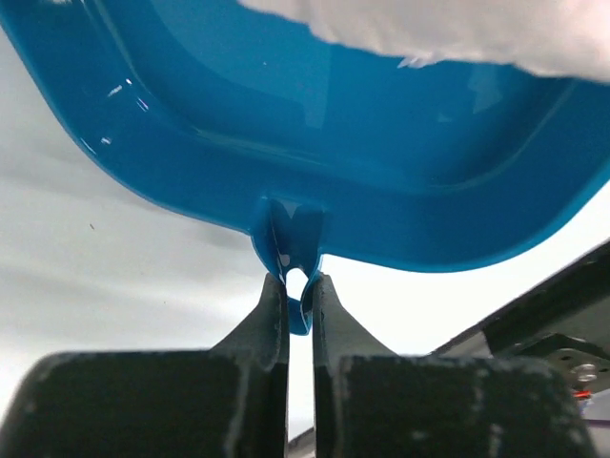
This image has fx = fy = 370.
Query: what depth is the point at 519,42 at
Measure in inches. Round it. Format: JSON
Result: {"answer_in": 3}
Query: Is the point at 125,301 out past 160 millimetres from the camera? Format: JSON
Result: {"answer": true}
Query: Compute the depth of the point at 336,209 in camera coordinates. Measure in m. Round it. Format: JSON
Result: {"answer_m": 0.12}
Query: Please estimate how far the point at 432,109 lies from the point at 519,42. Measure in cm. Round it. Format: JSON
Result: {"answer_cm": 3}
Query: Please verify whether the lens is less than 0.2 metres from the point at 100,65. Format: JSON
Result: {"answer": true}
